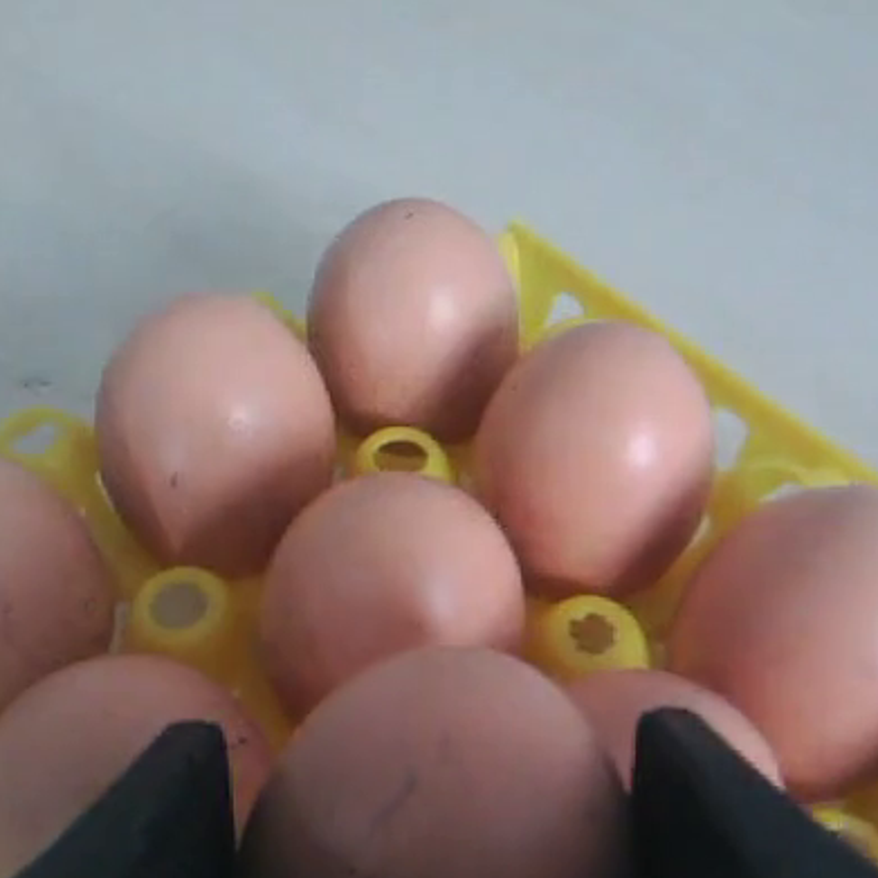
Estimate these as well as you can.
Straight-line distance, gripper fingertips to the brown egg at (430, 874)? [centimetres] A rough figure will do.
around 2 cm
